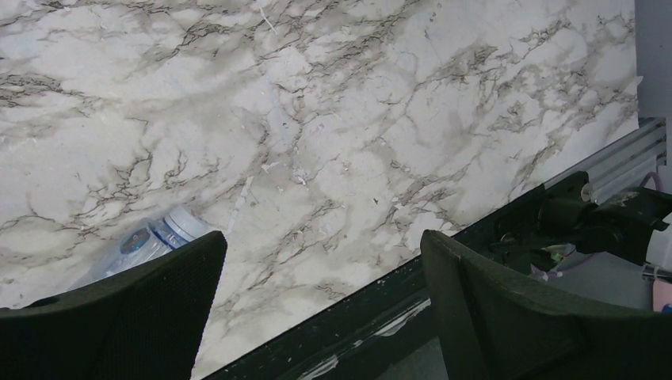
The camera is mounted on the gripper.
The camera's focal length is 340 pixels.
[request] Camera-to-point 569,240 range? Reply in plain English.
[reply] The camera is 45.9 centimeters from point 569,240.
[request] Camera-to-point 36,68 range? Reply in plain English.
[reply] The camera is 25.3 centimeters from point 36,68.
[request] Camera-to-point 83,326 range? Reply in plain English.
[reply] The camera is 6.6 centimeters from point 83,326.
